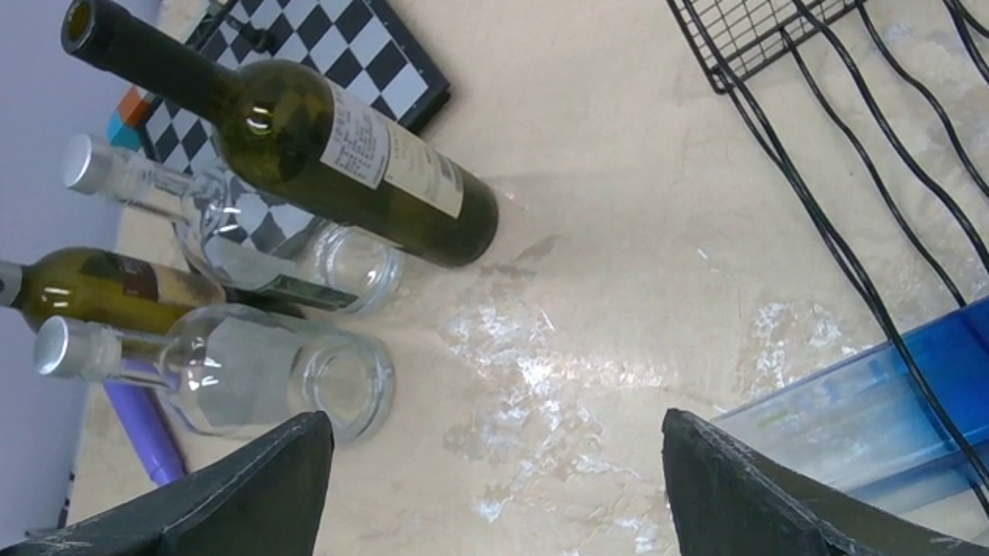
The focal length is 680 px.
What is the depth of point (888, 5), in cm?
39.5
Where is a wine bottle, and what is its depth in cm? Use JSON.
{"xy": [308, 144], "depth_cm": 35.9}
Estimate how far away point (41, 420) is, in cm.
78.3
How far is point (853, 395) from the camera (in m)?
0.31
